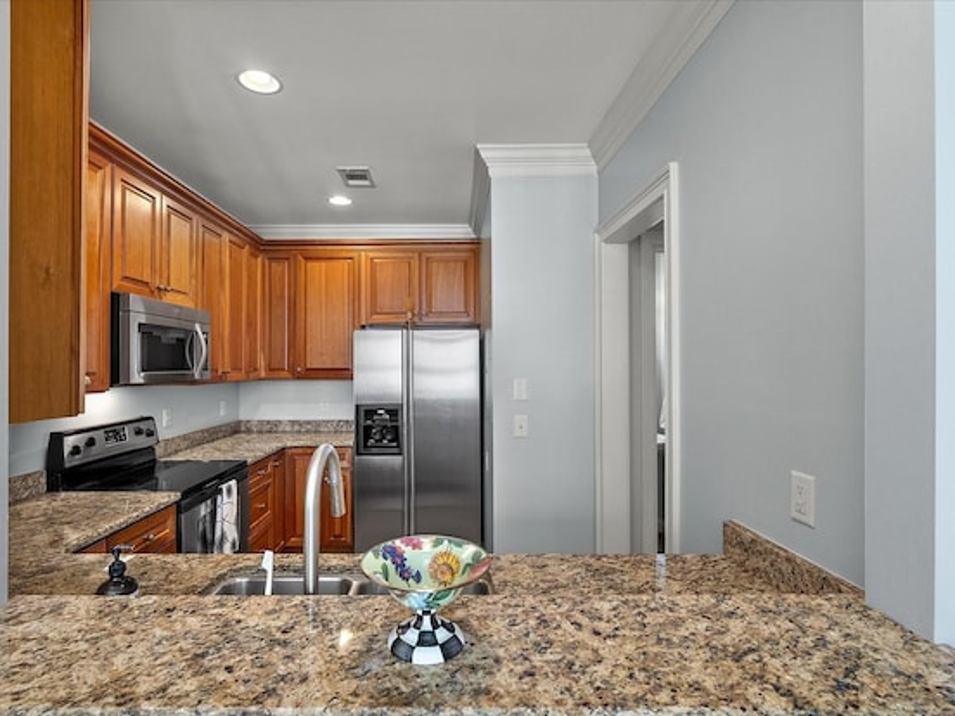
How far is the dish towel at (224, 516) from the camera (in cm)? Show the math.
Edges: (227, 481), (227, 554)
Real size ≈ 36.7 cm
Size in pixels = 554 - 481 = 73 px
Focal length ≈ 560 px
Depth = focal length * real size / size in pixels = 560 * 36.7 / 73 = 281.5 cm
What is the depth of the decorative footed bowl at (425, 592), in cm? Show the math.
Edges: (360, 563), (491, 563)
Real size ≈ 17.1 cm
Size in pixels = 491 - 360 = 131 px
Depth = focal length * real size / size in pixels = 560 * 17.1 / 131 = 73.1 cm
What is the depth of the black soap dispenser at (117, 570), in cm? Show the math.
Edges: (117, 545), (117, 596)
Real size ≈ 10.8 cm
Size in pixels = 596 - 545 = 51 px
Depth = focal length * real size / size in pixels = 560 * 10.8 / 51 = 118.6 cm
